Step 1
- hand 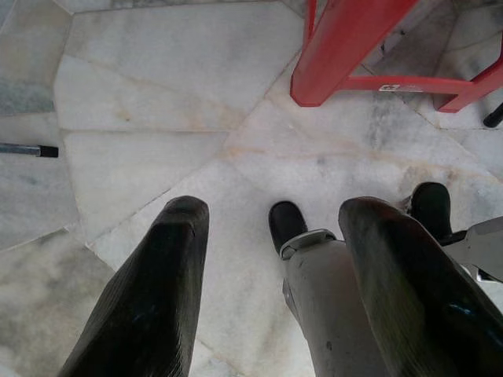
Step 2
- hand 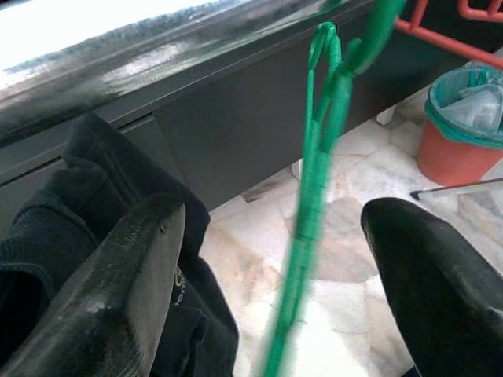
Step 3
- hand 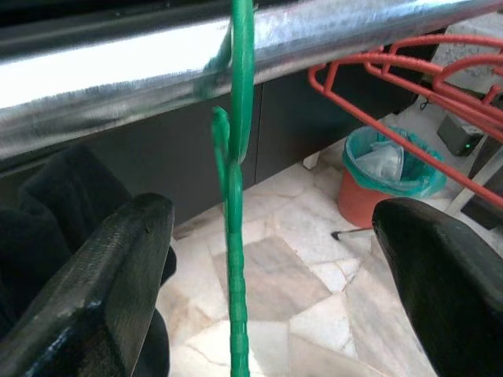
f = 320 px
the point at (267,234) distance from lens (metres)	1.00
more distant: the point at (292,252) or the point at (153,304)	point at (292,252)
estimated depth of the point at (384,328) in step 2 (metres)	0.75
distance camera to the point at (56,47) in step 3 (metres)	0.10
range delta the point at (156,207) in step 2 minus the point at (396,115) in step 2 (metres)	-1.02
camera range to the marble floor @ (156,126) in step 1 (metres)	0.63
